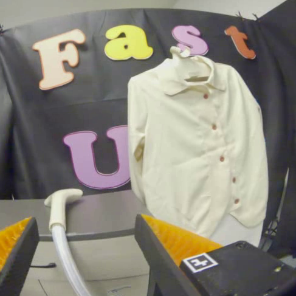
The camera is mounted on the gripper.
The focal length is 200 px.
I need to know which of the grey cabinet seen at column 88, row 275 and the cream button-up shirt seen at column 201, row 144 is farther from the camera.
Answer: cream button-up shirt
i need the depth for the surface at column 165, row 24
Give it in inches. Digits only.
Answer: 36
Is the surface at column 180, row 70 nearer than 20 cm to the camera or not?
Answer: no
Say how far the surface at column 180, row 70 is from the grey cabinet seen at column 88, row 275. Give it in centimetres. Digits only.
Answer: 63
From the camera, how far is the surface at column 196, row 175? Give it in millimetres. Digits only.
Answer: 520
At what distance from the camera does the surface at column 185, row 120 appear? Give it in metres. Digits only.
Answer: 0.53
